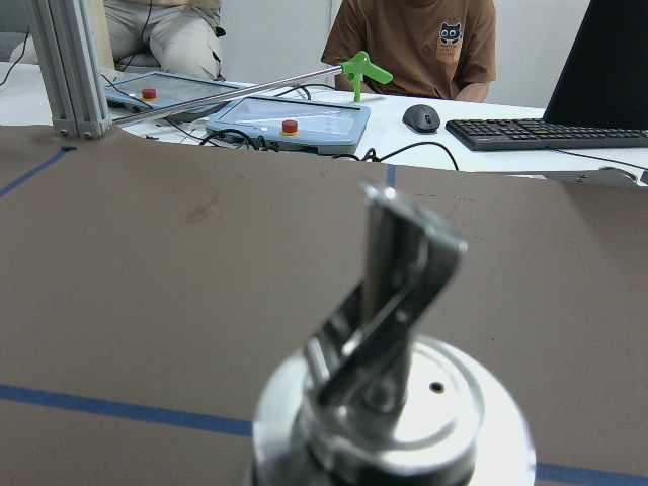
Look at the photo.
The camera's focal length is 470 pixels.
I want to know how far the spot at pixel (354, 271) is from the spot at pixel (91, 196). Report lengths in inches. Just the number. 11.4
Find the depth of the spot at pixel (91, 196). Report lengths in inches. Just the number. 19.2
Find which of the spot at pixel (149, 289) and the spot at pixel (55, 162) lies farther from the camera. spot at pixel (55, 162)
Pick the farther one: the spot at pixel (235, 231) or the spot at pixel (233, 308). spot at pixel (235, 231)
does the spot at pixel (188, 263) sit further than 36 in away from the lens
Return a boolean. false
How far is the spot at pixel (354, 271) from me, looking through this camera? Report lengths in inches. Just the number. 15.9
What's the as-the-crow-flies distance from the spot at pixel (235, 231) to the spot at pixel (149, 289)? Report lengths in inches. Just the number. 4.1
